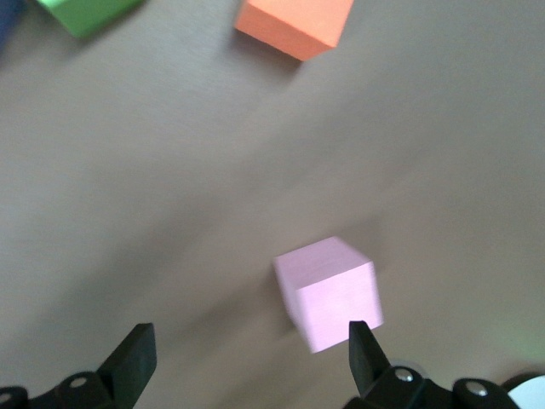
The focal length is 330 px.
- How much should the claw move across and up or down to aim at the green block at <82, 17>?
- left by 10.2 cm; up by 16.6 cm
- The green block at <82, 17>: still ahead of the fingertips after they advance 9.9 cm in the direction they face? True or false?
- false
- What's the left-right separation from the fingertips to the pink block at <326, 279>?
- right by 5.0 cm
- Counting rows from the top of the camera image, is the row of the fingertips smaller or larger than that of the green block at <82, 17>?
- larger
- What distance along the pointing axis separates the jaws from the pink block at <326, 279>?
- about 7.7 cm
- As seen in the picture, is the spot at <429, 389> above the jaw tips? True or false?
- false
